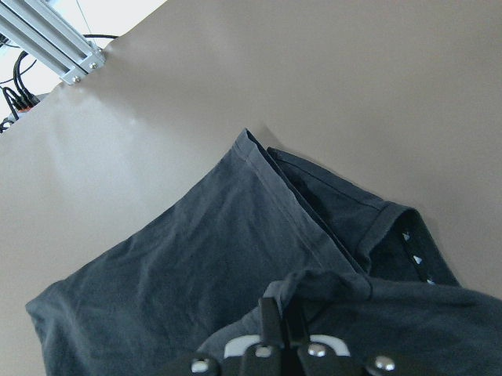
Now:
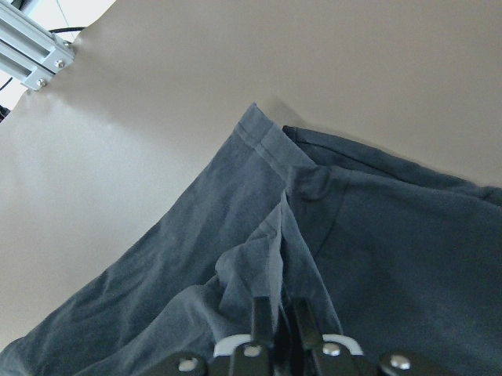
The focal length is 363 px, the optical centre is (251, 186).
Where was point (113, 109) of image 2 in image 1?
[137, 108]
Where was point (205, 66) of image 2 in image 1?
[212, 86]
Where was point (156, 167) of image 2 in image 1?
[170, 157]
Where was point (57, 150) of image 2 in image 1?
[88, 135]
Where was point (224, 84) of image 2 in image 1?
[225, 102]
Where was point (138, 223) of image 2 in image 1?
[154, 196]
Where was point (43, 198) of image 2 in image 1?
[75, 172]
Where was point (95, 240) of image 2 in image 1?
[119, 206]
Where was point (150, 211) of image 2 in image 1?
[163, 189]
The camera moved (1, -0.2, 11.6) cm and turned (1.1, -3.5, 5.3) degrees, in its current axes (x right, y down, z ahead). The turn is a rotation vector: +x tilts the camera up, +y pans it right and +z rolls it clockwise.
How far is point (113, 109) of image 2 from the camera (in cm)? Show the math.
Match in image 1: (137, 108)
Lens distortion: small
Without the rotation = (137, 108) rotated by (-1.1, 3.5, -5.3) degrees = (155, 126)
Parallax in x = 155 − 113 = 42 px
Pixels from centre = 155 − 251 = -96 px
Depth = (focal length × move right − pixels from centre × move ahead) ÷ parallax = (363 × 1 − (-96) × 11.6) ÷ 42 = (363 − (-1113.6)) ÷ 42 = 1476.6 ÷ 42 = 35.2 cm
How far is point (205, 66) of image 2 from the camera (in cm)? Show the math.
Match in image 1: (212, 86)
Lens distortion: small
Without the rotation = (212, 86) rotated by (-1.1, 3.5, -5.3) degrees = (226, 97)
Parallax in y = 97 − 66 = 31 px
Pixels from centre = 97 − 186 = -89 px
Depth = (focal length × move down − pixels from centre × move ahead) ÷ parallax = (363 × (-0.2) − (-89) × 11.6) ÷ 31 = (-72.6 − (-1032.4)) ÷ 31 = 959.8 ÷ 31 = 31.0 cm
